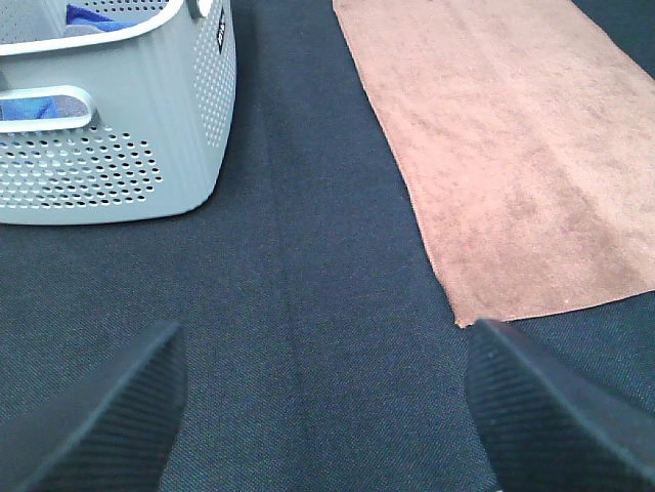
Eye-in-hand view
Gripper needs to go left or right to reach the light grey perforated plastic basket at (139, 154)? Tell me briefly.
I'd say left.
